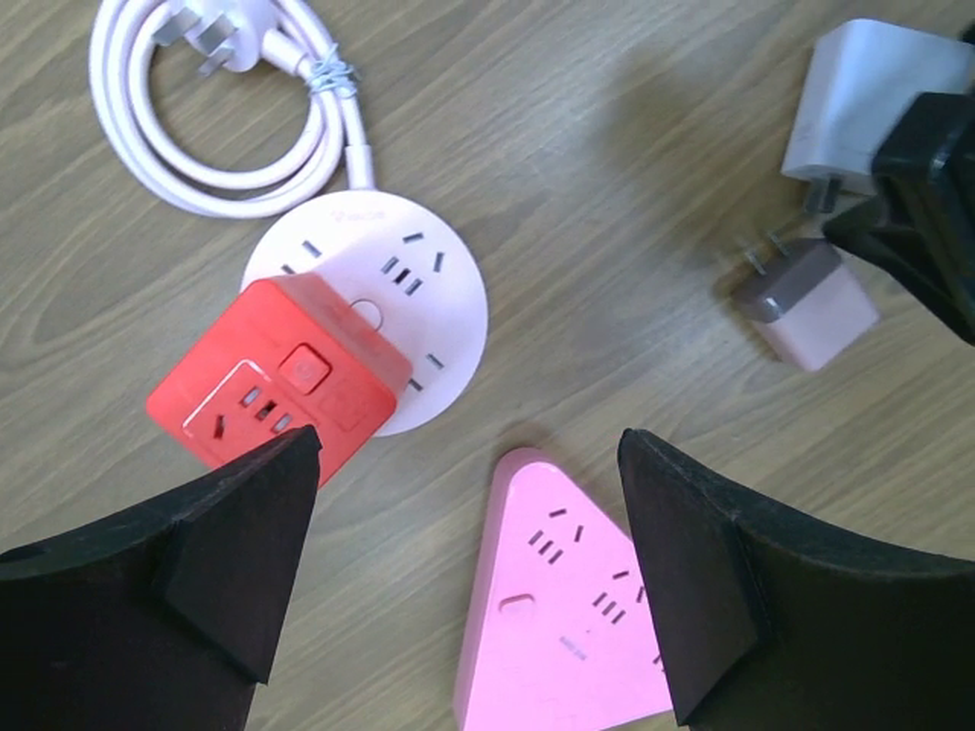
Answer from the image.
- If this photo were flipped left-to-right, on which side would the red plug at pixel (x=290, y=358) appear, left or right?
- right
- Which image half, left or right, should the arm drop a lid in so it shares a side with the red plug at pixel (x=290, y=358)?
- left
- If a robot misplaced the round white power strip onto the white plug at pixel (x=872, y=67)'s location, which direction in the image fixes it, right or left?
- left
- If the gripper pushed the white plug at pixel (x=872, y=67) sideways away from itself, which way would the white plug at pixel (x=872, y=67) slide, left or right, from the camera's view?
- right
- Cutting away the image from the top down, is the white plug at pixel (x=872, y=67) gone before the round white power strip?
- yes
